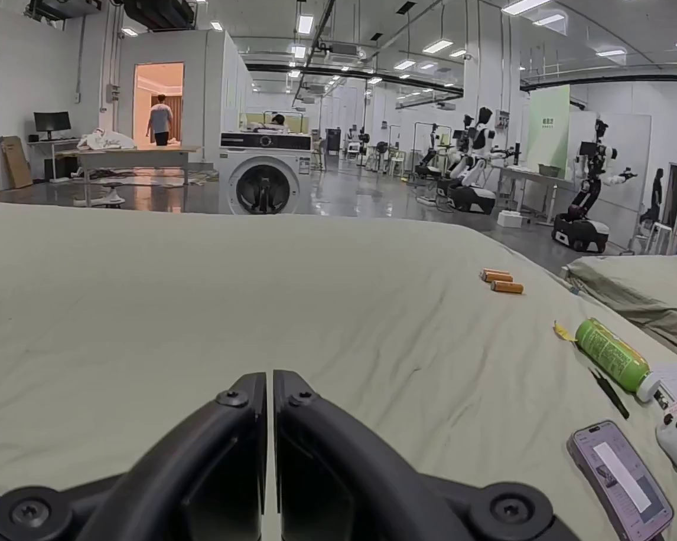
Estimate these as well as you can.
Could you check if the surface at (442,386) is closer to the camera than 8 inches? No.
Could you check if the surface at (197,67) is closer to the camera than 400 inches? Yes.
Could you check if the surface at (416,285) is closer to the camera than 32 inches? Yes.
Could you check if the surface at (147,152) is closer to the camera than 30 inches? No.
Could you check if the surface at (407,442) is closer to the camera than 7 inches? No.
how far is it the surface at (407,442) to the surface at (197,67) Approx. 723.0 centimeters.
